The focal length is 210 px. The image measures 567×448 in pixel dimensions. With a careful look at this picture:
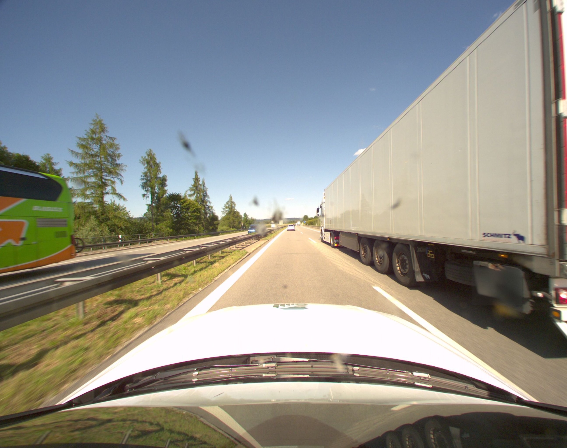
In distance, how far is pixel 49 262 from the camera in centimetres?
850

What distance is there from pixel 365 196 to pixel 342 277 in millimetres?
3011

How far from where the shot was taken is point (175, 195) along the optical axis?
3590cm

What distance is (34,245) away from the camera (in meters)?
7.85

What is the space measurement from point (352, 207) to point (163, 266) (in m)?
6.85

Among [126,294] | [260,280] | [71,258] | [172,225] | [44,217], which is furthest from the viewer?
[172,225]

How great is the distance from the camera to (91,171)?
79.7 feet

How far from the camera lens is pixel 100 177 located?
2352cm

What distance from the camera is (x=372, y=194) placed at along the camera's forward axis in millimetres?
6613

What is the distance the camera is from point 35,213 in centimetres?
795

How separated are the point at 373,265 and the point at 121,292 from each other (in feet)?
22.1

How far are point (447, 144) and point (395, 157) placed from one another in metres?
1.74

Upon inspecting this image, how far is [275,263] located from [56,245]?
8916mm

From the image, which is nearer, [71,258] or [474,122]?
[474,122]

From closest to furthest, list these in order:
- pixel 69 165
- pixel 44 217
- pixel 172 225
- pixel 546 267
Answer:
1. pixel 546 267
2. pixel 44 217
3. pixel 69 165
4. pixel 172 225

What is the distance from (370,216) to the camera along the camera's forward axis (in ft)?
22.5

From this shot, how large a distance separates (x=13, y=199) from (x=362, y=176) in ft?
39.9

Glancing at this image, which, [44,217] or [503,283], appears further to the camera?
[44,217]

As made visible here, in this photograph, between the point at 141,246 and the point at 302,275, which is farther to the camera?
the point at 141,246

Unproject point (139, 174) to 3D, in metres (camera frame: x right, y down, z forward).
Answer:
(-21.06, -6.76, 30.29)

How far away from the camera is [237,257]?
8.98 meters

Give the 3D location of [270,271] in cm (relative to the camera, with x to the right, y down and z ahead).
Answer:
(-56, 153, 676)

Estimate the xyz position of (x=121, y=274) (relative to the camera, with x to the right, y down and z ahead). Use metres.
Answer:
(-2.98, 0.91, 3.80)
